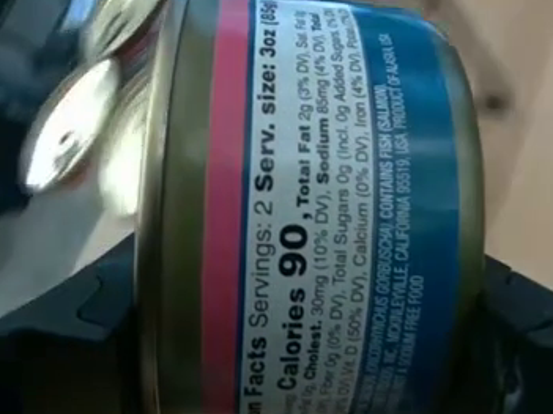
Query: how much left or right till im lined up with the blue-and-red labelled tin @ 309,203
Result: 1 millimetre to the right
